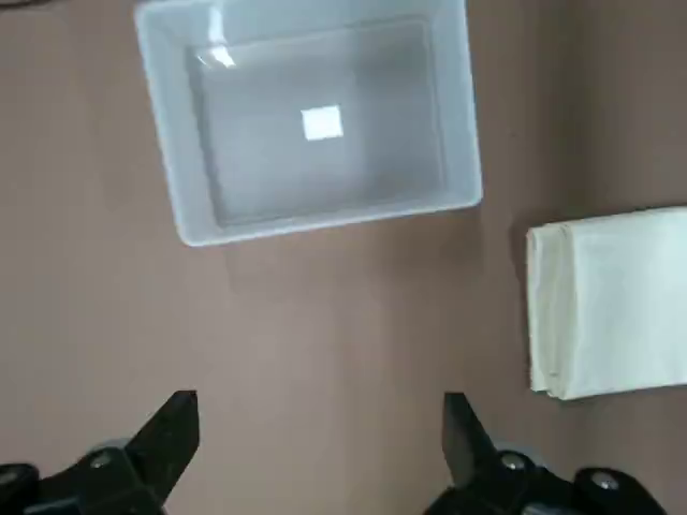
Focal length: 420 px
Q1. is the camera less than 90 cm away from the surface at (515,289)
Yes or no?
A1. Yes

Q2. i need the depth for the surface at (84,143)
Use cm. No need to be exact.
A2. Looks like 52 cm.

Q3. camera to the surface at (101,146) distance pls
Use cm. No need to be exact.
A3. It's 52 cm away.

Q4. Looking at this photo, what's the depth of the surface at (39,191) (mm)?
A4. Somewhere near 527 mm.

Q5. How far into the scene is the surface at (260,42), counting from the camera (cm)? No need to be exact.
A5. The depth is 51 cm.

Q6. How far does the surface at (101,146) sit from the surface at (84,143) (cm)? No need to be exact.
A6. Roughly 2 cm in a straight line.

